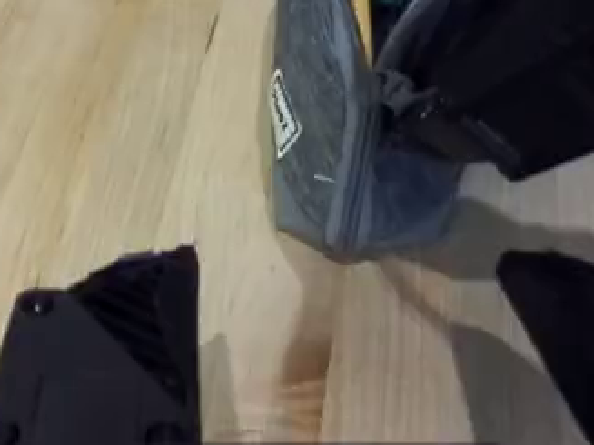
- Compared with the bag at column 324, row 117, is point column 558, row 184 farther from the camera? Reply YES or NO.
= YES
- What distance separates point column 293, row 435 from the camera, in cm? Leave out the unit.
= 27.8
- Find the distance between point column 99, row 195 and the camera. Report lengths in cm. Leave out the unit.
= 33.5
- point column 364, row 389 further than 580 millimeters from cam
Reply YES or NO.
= NO
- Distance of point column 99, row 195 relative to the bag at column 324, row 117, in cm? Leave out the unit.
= 13.5
